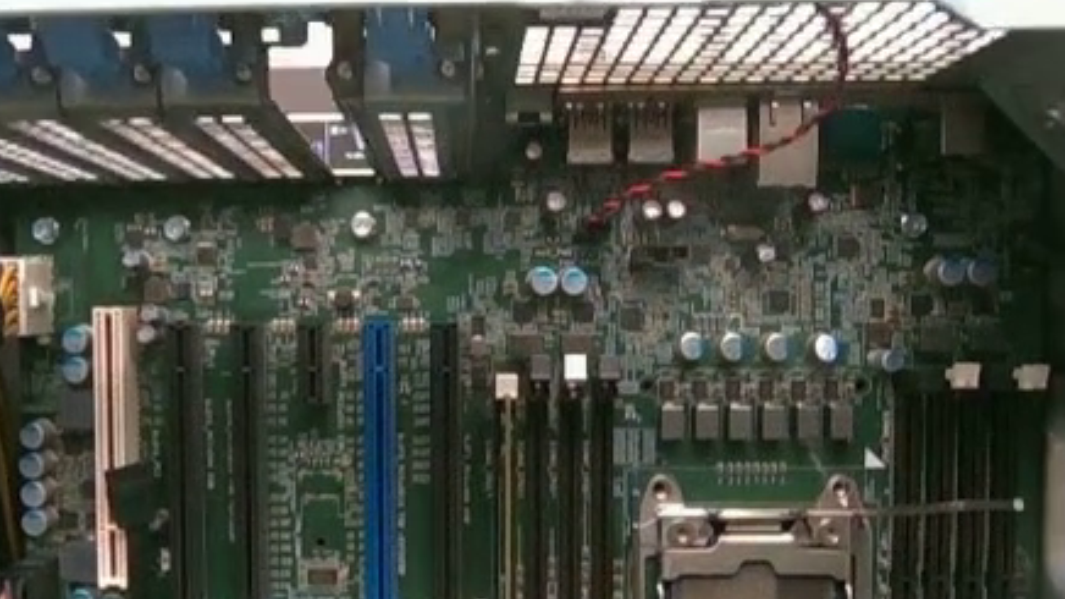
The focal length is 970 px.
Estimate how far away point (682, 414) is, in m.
0.29
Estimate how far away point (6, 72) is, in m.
0.19
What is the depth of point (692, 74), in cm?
25.2
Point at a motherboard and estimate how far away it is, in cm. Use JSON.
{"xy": [704, 446], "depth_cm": 30.0}
